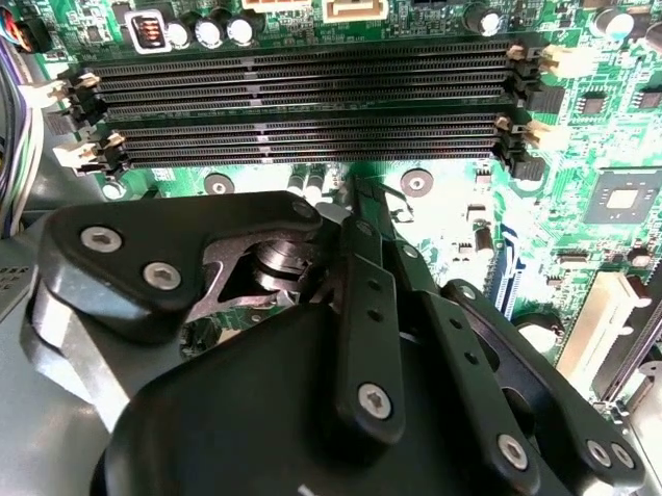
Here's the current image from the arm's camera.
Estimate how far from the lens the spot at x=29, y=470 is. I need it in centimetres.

14 centimetres.

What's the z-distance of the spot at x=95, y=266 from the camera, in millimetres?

69 millimetres.

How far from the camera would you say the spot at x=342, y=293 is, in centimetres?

9 centimetres.

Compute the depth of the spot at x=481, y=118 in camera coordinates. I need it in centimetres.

13 centimetres.

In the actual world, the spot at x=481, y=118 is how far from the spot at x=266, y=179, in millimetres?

77 millimetres.

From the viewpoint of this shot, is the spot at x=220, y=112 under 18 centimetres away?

Yep.

